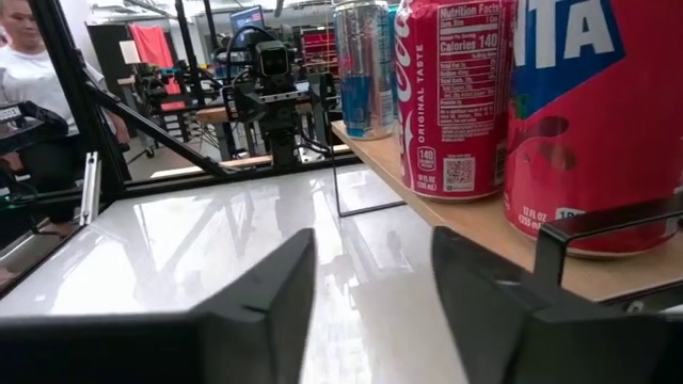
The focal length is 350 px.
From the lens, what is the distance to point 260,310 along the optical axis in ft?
0.199

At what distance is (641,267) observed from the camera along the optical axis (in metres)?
0.149

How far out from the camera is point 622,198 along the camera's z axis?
0.447ft

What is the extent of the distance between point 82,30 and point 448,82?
12.586ft

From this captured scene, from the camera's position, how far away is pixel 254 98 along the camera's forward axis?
0.539m

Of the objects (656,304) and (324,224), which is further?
(324,224)

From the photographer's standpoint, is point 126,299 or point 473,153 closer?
point 473,153

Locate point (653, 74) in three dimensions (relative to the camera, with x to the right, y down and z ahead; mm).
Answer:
(110, -42, 121)

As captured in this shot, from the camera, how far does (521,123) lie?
15.6 centimetres

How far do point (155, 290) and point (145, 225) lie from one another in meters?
0.219

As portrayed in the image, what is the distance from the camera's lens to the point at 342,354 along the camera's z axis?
30.6 centimetres

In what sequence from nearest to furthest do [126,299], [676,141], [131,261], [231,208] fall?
[676,141]
[126,299]
[131,261]
[231,208]

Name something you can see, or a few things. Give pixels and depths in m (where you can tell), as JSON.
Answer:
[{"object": "red cans", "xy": [448, 97], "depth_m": 0.193}, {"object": "person", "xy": [27, 75]}]

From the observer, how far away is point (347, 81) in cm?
35.6

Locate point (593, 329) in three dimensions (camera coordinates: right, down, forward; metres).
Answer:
(0.033, 0.018, 0.045)

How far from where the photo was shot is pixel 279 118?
70.8 cm

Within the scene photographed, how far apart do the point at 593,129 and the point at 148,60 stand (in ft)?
11.756

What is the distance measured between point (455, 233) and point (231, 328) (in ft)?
0.232
